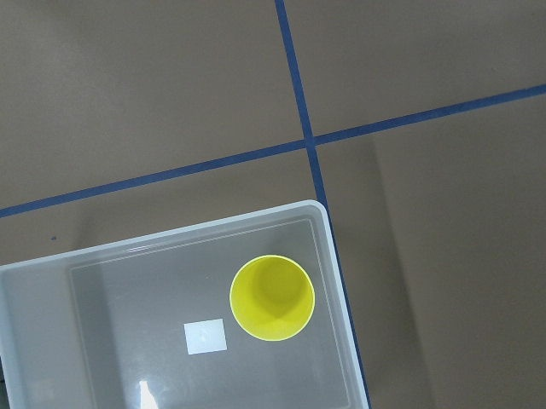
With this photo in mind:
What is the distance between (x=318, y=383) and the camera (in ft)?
1.410

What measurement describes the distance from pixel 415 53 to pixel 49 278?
0.484 meters

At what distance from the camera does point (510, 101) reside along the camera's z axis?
417mm

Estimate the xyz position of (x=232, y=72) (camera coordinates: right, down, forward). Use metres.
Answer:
(-0.046, -0.152, 0.448)

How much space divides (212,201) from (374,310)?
0.214 m

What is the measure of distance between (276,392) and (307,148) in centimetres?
27.0

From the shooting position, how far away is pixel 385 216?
1.402 feet

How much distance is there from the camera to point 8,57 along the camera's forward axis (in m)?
0.477

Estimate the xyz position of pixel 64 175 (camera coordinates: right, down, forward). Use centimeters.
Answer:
(-24.6, -3.7, 46.6)

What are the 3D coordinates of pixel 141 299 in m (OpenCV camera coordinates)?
(-0.151, 0.106, 0.452)

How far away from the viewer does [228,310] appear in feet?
1.452

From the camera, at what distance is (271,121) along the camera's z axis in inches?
17.42

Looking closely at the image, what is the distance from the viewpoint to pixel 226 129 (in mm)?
448

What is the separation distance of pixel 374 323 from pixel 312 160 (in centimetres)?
18.8

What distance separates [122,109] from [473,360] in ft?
1.555

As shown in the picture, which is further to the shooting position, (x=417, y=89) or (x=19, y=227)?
(x=19, y=227)

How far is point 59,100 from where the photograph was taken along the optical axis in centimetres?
46.9

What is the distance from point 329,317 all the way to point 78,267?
293 mm

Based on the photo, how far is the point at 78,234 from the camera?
0.463 meters
